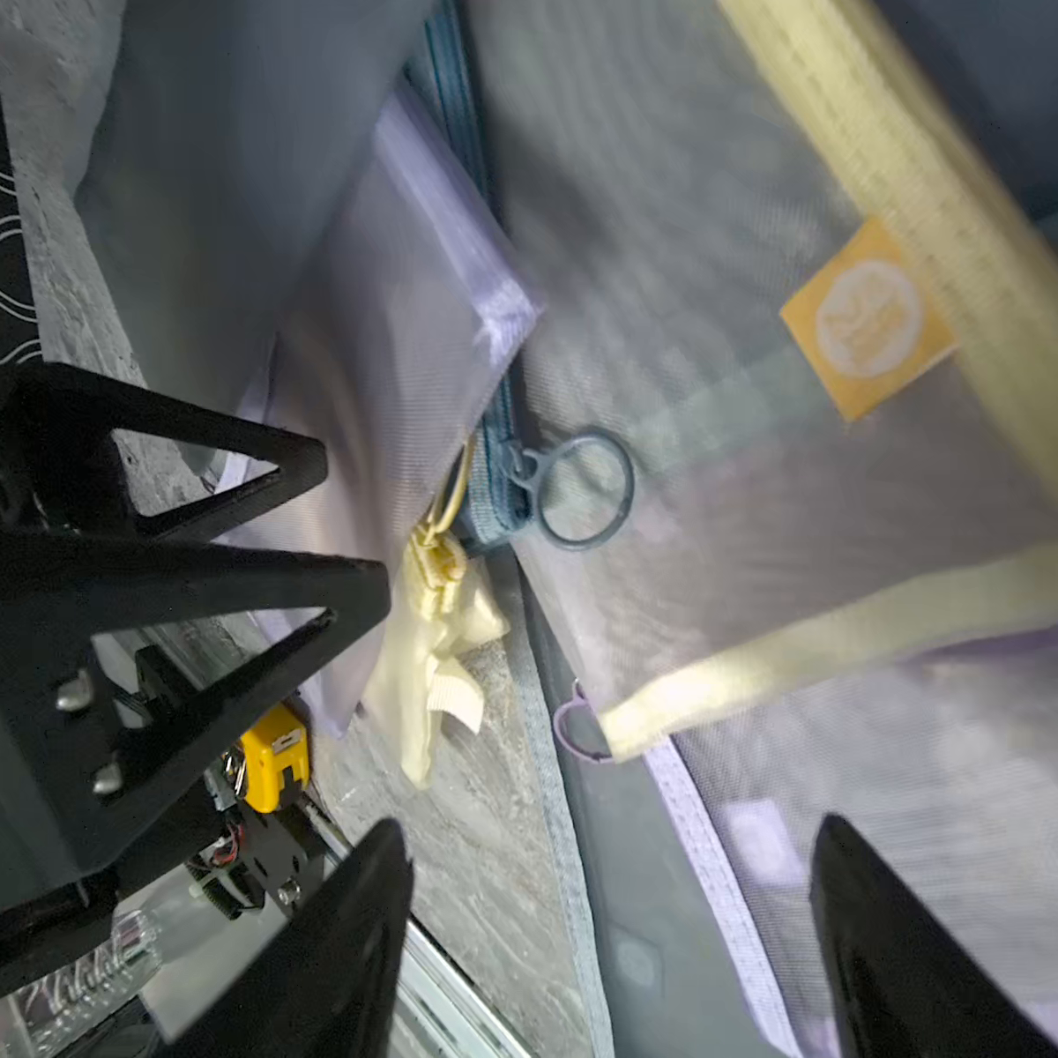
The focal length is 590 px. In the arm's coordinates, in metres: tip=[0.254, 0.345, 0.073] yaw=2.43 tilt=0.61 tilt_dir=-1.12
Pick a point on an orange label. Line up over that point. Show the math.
Orange label: pixel (866, 317)
Going straight down, the gripper lands at: (746, 704)
Offset right in the image ≈ 0.019 m
Offset up in the image ≈ 0.080 m
Image right, in the arm's axes = (cos(yaw), sin(yaw)) = (cos(2.43), sin(2.43)) = (-0.757, 0.653)
Image up, in the arm's axes = (-sin(yaw), cos(yaw)) = (-0.653, -0.757)
Move = offset right * image right + offset up * image up = 0.019 * (-0.757, 0.653) + 0.080 * (-0.653, -0.757) = (-0.067, -0.048) m
Goal = tip + move = (0.254, 0.345) + (-0.067, -0.048) = (0.187, 0.297) m
Length of the move = sqrt((-0.067)^2 + (-0.048)^2) = 0.082 m
Lined up before the move (within 0.02 m)? 0.082 >= 0.02, so no
